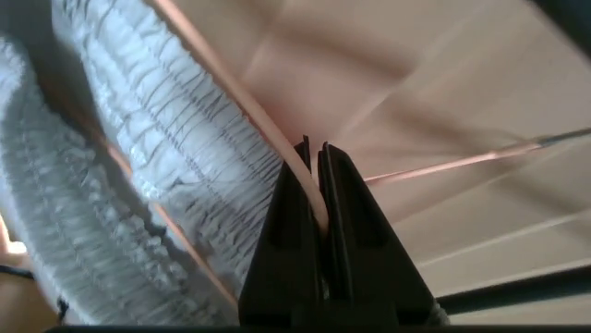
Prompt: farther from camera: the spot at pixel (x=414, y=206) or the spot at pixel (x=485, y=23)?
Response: Measured from the camera, the farther of the spot at pixel (x=414, y=206) and the spot at pixel (x=485, y=23) is the spot at pixel (x=414, y=206).

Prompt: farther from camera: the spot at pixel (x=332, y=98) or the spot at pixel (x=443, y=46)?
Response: Measured from the camera, the farther of the spot at pixel (x=332, y=98) and the spot at pixel (x=443, y=46) is the spot at pixel (x=332, y=98).

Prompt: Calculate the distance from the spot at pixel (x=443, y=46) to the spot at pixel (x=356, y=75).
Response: The straight-line distance between the spot at pixel (x=443, y=46) and the spot at pixel (x=356, y=75) is 3.5 in.

